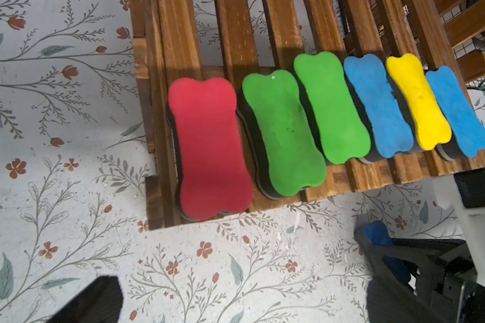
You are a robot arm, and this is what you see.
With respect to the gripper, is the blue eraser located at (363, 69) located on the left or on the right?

To bring the tool in line with the blue eraser located at (363, 69), nudge it right.

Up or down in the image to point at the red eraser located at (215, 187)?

For the fingers to point right at the red eraser located at (215, 187), the wrist-cam view says move up.

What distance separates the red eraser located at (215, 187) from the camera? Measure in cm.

The z-distance from the camera to the red eraser located at (215, 187) is 13 cm.

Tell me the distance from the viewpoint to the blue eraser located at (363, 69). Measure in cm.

In this image, the depth of the blue eraser located at (363, 69) is roughly 18 cm.

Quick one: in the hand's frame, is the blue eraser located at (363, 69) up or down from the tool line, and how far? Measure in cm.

In the gripper frame, the vertical correction needed to align with the blue eraser located at (363, 69) is 5 cm up.

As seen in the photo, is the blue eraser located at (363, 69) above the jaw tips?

Yes.

